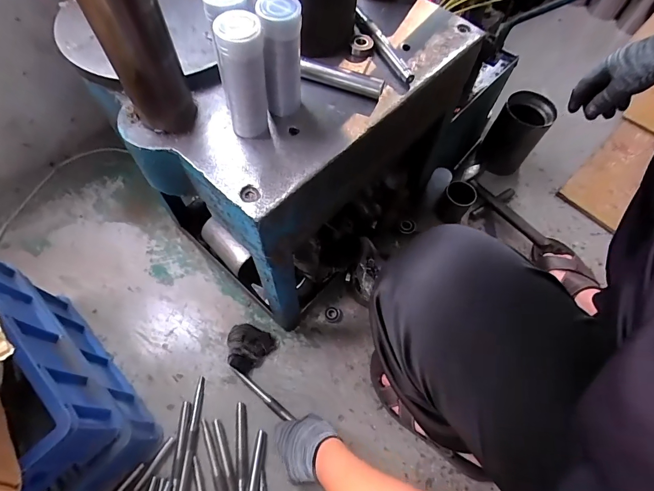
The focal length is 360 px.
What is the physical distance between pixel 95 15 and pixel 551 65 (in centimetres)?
148.7

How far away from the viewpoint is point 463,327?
0.305 m

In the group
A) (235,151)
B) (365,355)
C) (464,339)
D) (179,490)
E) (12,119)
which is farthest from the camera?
(12,119)

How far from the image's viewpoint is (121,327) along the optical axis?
0.763m

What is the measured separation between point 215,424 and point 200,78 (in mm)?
585

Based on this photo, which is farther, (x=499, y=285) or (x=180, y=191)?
(x=180, y=191)

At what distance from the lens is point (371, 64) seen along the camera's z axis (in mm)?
491

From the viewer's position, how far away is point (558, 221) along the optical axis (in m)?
0.922

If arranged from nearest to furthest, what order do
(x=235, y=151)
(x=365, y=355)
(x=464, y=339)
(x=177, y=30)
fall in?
(x=464, y=339), (x=235, y=151), (x=177, y=30), (x=365, y=355)

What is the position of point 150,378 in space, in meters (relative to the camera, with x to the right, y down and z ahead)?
(-0.348, 0.262, 0.715)

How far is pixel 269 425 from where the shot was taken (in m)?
0.670

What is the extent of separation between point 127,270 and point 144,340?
0.174 meters

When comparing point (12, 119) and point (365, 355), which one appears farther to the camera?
point (12, 119)

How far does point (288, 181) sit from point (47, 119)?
0.844m

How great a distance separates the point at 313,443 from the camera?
0.558m

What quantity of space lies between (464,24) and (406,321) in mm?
482

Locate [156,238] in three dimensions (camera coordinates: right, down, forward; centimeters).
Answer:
(-40.5, -1.7, 86.3)

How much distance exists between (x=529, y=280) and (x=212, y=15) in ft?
1.244

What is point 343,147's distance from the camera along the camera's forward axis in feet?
1.392

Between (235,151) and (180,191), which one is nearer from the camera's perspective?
(235,151)

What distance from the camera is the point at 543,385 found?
29.4 cm

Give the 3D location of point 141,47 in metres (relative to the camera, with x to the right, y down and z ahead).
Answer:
(-0.176, -0.187, 0.344)

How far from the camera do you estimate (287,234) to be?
45.2cm
